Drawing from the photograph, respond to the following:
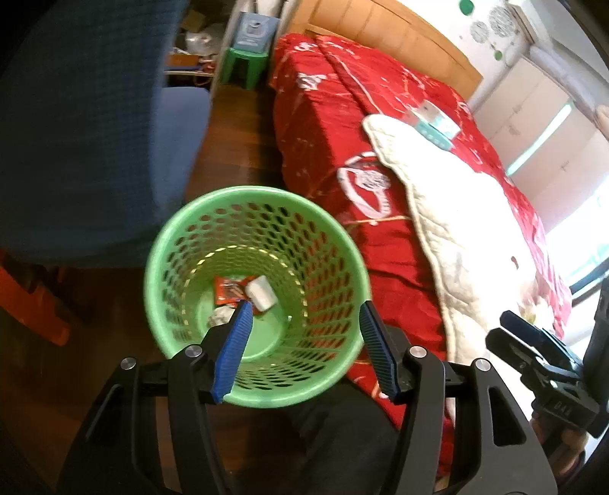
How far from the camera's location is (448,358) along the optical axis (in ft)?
0.75

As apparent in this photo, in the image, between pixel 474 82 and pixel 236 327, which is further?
pixel 474 82

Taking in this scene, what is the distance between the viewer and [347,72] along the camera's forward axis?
68.2cm

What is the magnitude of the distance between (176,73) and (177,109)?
104.1 cm

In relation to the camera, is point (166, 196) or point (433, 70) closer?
point (166, 196)

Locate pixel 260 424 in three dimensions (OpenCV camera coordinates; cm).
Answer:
(-12.6, 48.9, 49.6)

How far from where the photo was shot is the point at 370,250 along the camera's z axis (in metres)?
0.35

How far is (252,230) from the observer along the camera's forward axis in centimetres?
37.1

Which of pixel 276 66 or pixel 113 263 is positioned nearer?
pixel 113 263

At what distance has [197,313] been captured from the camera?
40.5 cm

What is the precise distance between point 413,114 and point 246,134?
32.26 inches

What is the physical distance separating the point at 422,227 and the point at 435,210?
0.04 metres

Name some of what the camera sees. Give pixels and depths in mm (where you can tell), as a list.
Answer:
- blue chair (88, 126)
- red cover (327, 126): 513 mm
- dark wood floor (243, 129): 1079 mm

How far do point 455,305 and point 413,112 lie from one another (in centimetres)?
56.4

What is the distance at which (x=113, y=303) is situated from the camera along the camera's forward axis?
1.680 feet

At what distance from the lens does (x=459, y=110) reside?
1.29 meters

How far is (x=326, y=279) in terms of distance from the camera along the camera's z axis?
372mm

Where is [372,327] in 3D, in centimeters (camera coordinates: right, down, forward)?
(2.9, 3.5, 9.5)
